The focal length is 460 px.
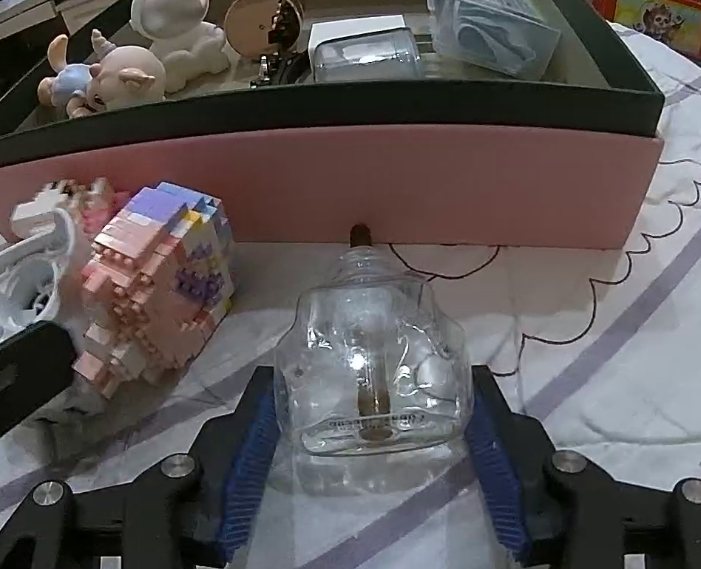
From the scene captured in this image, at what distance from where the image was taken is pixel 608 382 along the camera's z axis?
0.110 m

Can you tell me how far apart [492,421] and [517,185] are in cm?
6.9

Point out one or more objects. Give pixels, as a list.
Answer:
- clear glass bottle (371,372)

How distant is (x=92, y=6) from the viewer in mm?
889

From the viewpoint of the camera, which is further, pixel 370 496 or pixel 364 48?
pixel 364 48

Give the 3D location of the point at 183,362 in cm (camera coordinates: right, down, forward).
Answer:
(-5.0, 2.3, 12.8)

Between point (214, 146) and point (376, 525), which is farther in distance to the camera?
point (214, 146)

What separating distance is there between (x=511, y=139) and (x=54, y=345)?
0.131 m

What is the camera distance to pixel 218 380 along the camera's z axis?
0.421 feet

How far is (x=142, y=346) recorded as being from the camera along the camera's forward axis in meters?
0.111

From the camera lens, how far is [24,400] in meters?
0.088

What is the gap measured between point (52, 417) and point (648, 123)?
0.635ft

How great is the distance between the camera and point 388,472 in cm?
10.7

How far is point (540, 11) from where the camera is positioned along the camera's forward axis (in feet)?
0.625

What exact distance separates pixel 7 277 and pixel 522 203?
0.531 ft

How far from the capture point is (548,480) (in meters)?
0.072

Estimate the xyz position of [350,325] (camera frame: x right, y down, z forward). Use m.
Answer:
(0.000, 0.010, 0.115)

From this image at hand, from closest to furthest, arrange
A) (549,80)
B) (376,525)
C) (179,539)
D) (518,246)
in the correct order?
(179,539) → (376,525) → (518,246) → (549,80)
